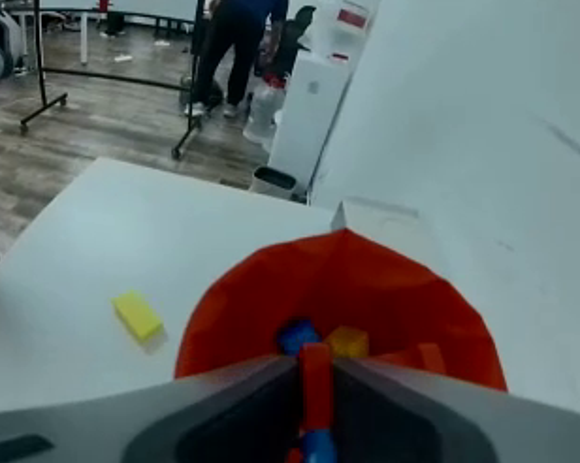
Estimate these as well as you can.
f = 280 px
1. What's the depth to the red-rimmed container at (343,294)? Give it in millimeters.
Roughly 197mm.
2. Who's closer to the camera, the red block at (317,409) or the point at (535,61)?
The red block at (317,409).
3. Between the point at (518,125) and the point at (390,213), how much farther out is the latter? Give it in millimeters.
Roughly 164mm.
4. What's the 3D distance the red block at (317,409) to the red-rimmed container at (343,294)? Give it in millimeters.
Roughly 102mm.
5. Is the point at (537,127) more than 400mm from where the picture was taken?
No.
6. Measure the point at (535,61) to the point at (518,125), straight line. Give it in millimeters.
Roughly 85mm.
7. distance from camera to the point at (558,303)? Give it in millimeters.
Roughly 177mm.
